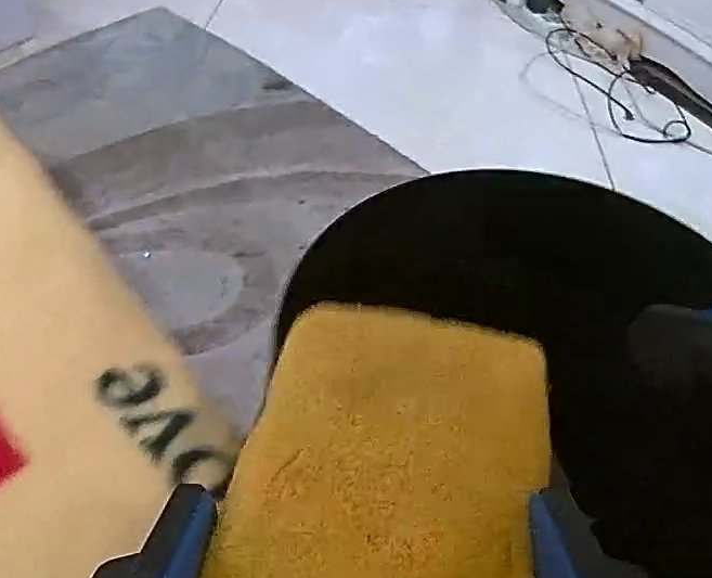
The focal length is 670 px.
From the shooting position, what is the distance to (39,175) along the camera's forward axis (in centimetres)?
22.8

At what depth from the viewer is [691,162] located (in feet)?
3.955

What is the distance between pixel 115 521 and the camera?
14.0cm

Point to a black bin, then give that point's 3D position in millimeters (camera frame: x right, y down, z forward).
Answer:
[552,295], at (88, 2, 292)

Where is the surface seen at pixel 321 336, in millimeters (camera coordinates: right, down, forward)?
(-7, 10, 135)

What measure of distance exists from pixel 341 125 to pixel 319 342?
3.354ft

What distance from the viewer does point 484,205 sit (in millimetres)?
274

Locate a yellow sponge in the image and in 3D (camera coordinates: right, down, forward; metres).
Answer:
(379, 513), at (0.004, 0.038, 0.110)

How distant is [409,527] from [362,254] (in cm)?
14.3

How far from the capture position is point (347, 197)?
3.240 feet

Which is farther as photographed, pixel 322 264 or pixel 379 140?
pixel 379 140

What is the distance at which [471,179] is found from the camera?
0.266m

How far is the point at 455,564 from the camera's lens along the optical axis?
4.13 inches

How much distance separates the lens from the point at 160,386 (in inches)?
6.55

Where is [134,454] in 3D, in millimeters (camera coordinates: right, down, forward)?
(-54, 39, 152)

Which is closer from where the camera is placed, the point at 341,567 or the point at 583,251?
the point at 341,567

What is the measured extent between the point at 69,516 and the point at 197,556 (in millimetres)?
58

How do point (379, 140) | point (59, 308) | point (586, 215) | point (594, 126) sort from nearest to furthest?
1. point (59, 308)
2. point (586, 215)
3. point (379, 140)
4. point (594, 126)

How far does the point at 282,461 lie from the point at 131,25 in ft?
4.689
